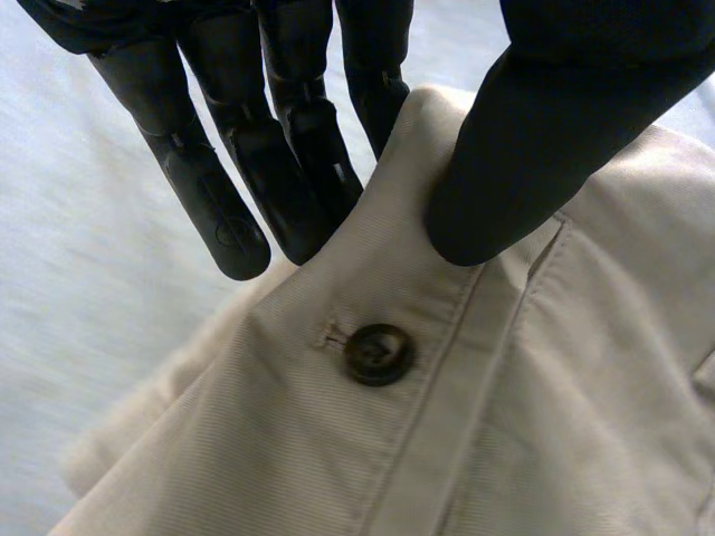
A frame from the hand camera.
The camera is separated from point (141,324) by 548 mm.
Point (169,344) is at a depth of 556 mm.
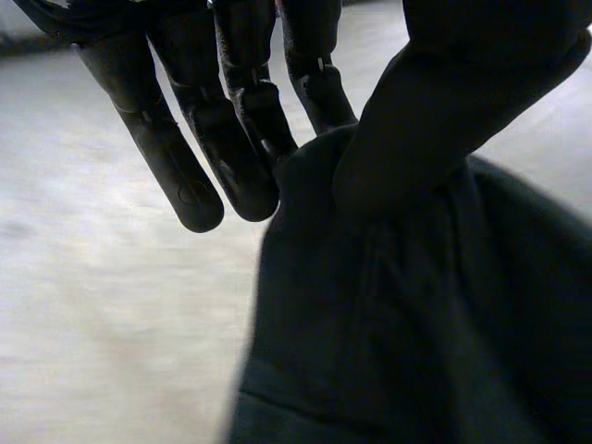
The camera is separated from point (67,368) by 553 mm.
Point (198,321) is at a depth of 641 mm.
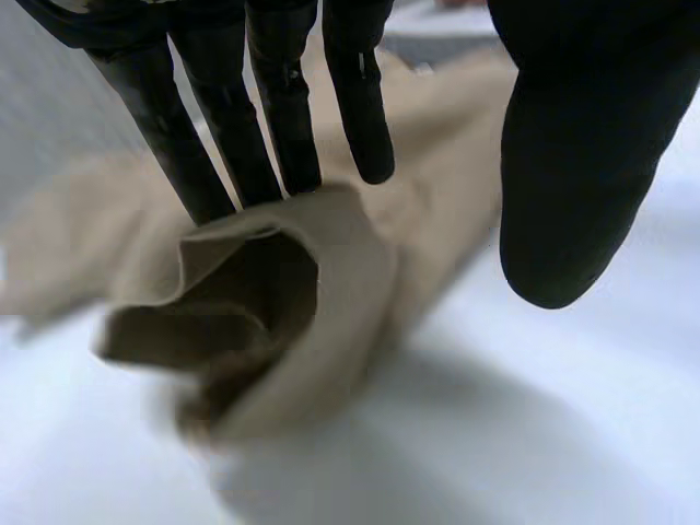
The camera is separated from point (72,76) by 618 mm.
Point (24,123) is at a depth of 596 mm.
